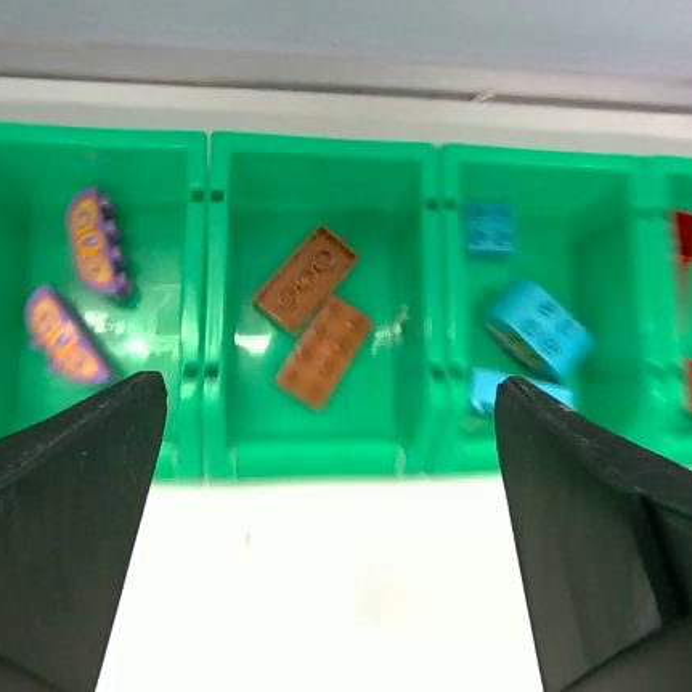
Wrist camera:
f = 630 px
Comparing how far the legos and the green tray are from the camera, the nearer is the green tray.
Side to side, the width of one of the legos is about 31 mm.
